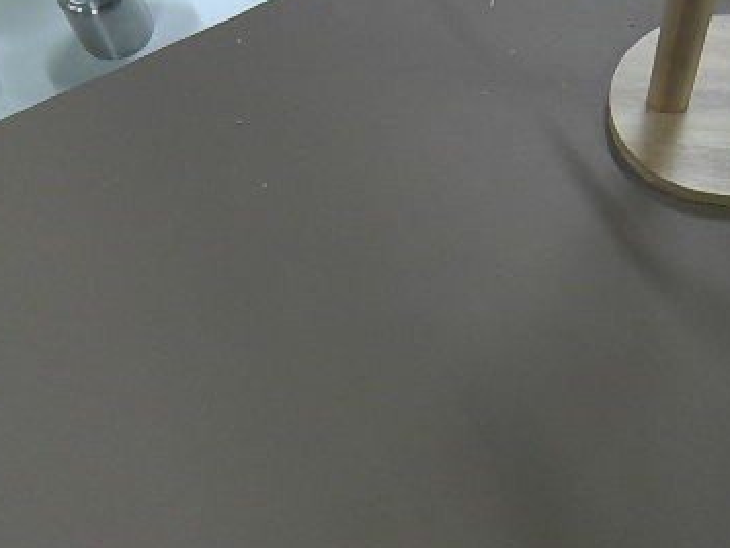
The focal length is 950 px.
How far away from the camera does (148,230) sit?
567 mm

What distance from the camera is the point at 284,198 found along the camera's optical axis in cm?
56.6

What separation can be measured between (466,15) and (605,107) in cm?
11.2

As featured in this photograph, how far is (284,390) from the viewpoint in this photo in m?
0.507

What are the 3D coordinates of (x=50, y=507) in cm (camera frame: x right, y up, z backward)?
(-15.9, -11.9, -49.4)

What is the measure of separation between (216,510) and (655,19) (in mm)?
392

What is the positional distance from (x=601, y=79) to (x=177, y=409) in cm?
31.4

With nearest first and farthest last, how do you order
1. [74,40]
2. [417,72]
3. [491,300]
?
1. [491,300]
2. [417,72]
3. [74,40]

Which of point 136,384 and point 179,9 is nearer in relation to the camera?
point 136,384

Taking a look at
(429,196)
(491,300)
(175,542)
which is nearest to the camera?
(175,542)

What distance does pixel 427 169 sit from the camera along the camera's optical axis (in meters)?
0.562

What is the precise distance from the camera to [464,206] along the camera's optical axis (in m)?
0.546

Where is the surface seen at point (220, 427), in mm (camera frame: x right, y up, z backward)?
(-75, -80, -502)

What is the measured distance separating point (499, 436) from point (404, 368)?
0.063 m

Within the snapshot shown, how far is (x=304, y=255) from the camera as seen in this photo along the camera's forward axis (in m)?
0.545

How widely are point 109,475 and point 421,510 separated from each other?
0.530 feet

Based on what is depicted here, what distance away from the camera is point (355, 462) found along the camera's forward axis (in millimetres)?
482

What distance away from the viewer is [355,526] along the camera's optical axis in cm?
46.6

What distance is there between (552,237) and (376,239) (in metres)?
0.099

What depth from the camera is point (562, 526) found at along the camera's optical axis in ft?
1.478

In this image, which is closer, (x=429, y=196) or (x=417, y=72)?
(x=429, y=196)

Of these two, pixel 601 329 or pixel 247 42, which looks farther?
pixel 247 42

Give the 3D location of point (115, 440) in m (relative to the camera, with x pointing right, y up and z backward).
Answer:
(-0.129, -0.087, -0.507)
